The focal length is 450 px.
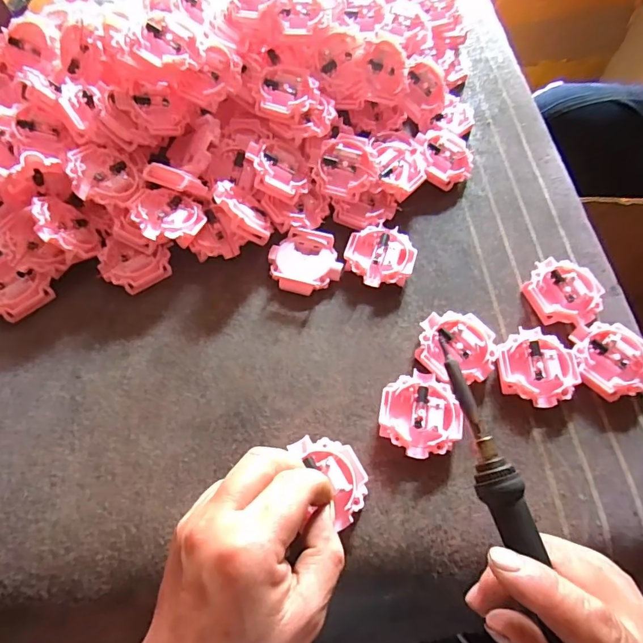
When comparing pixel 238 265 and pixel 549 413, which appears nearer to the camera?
pixel 549 413

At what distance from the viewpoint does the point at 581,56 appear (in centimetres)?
103.0

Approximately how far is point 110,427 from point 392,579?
19.9 cm

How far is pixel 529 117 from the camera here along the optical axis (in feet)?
1.428

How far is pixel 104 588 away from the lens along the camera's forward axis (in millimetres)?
255

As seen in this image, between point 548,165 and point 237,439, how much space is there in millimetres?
361

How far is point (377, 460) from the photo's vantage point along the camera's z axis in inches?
11.33

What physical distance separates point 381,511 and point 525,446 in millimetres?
104

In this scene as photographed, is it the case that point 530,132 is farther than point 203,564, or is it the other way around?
point 530,132

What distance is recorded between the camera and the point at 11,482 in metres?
0.276

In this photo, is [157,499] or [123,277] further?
[123,277]

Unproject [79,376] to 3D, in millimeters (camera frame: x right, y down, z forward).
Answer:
(-166, 38, 308)

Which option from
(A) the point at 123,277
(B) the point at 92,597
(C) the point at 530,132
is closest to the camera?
(B) the point at 92,597

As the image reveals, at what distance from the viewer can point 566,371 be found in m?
0.305

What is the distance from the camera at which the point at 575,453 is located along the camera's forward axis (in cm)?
29.1

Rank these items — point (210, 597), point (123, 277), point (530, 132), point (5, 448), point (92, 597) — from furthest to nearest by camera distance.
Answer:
point (530, 132)
point (123, 277)
point (5, 448)
point (92, 597)
point (210, 597)

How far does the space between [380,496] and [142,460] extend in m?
0.152

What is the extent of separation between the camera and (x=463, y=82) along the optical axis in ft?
1.503

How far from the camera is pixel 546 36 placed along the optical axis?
0.978m

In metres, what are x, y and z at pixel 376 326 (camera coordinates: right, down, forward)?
(0.041, 0.004, 0.331)

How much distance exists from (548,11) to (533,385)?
3.278 ft

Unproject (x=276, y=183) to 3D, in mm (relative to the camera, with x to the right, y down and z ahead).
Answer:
(-34, -105, 343)

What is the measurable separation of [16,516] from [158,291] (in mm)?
167
